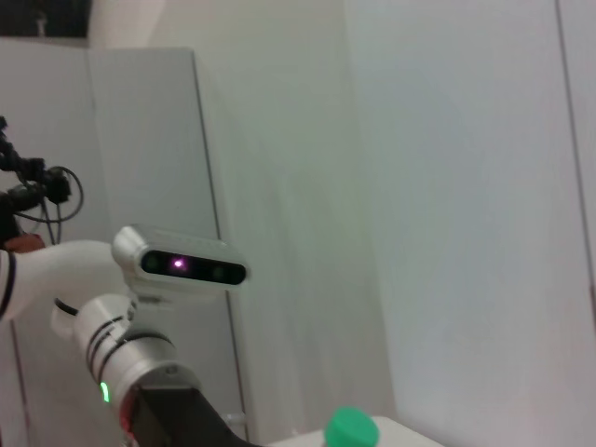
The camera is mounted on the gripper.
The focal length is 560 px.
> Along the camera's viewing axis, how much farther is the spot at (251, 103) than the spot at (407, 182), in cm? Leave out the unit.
85.5
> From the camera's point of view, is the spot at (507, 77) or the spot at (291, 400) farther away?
spot at (291, 400)
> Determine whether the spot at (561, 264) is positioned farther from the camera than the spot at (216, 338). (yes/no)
No
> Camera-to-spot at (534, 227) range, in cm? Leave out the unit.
61.5
